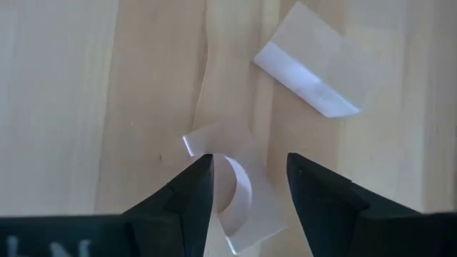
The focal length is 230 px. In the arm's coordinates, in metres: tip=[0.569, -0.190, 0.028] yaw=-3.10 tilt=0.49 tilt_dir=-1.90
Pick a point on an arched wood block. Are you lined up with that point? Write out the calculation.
Arched wood block: at (232, 190)
Spot straight below the gripper: (242, 164)
Offset right in the image: about -0.002 m
Offset up in the image: about -0.016 m
Image right, in the arm's axes = (cos(yaw), sin(yaw)) = (cos(-3.10), sin(-3.10)) = (-0.999, -0.042)
Image up, in the arm's axes = (-sin(yaw), cos(yaw)) = (0.042, -0.999)
Move = offset right * image right + offset up * image up = -0.002 * (-0.999, -0.042) + (-0.016) * (0.042, -0.999) = (0.001, 0.016) m
New position = tip + move = (0.569, -0.190) + (0.001, 0.016) = (0.570, -0.174) m
Length of the move = sqrt(0.001^2 + 0.016^2) = 0.016 m
Lined up (within 0.02 m)? 0.016 < 0.02, so yes
